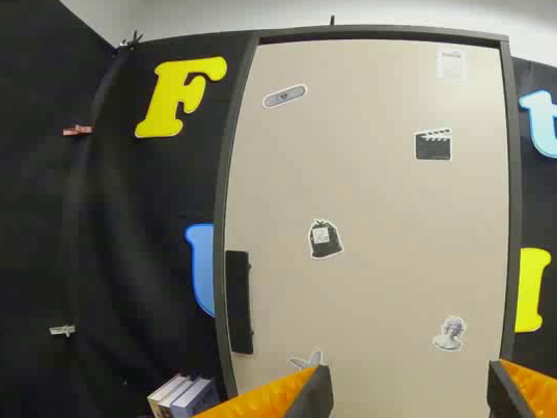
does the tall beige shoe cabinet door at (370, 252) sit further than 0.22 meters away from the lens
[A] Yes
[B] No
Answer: [A]
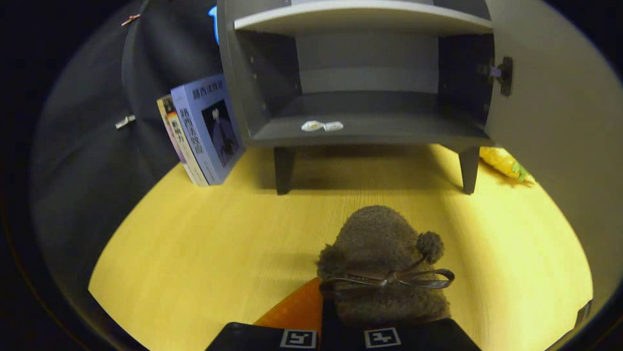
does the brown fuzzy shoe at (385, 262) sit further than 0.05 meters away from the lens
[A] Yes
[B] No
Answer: [A]
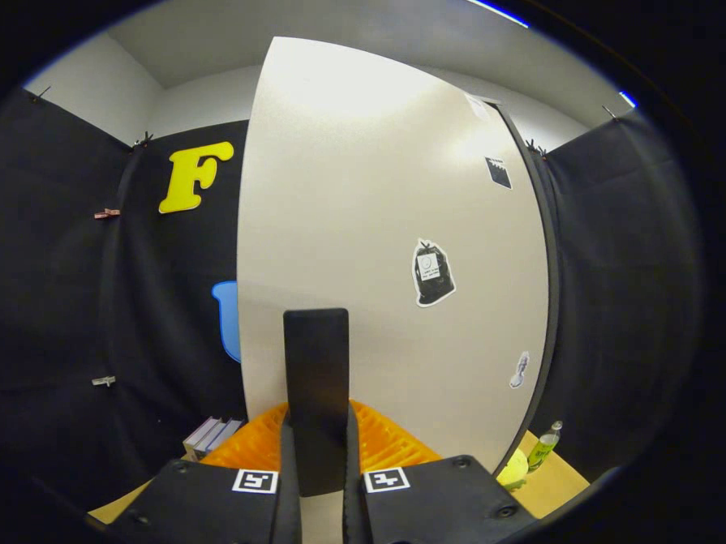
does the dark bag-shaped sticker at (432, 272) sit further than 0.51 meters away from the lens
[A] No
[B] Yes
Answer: [A]
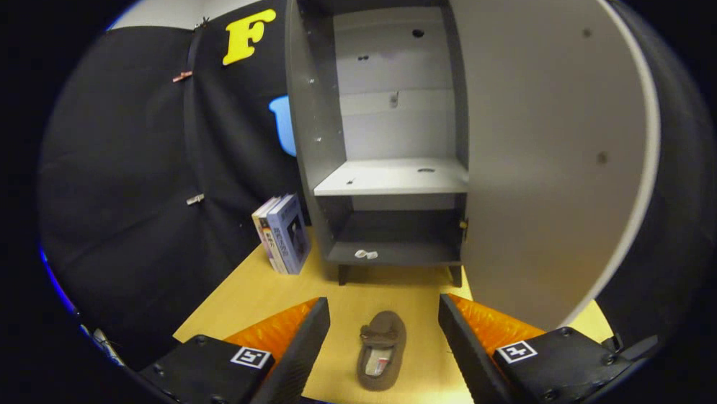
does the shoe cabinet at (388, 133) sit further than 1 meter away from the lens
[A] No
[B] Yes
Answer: [A]
